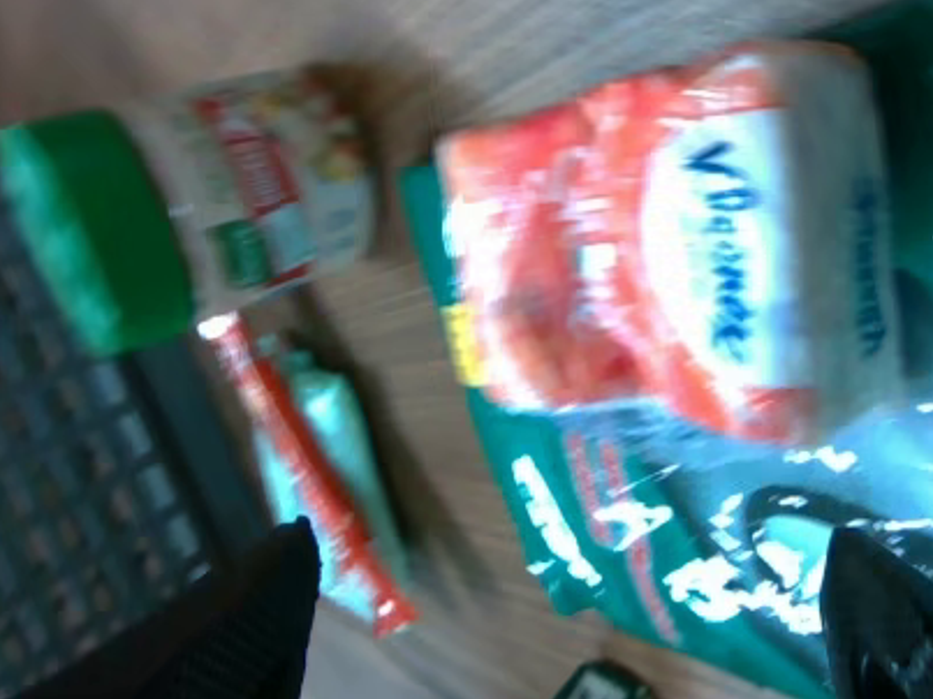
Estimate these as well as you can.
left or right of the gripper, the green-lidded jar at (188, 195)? Left
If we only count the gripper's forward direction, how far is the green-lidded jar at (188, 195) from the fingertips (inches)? About 4.7 inches
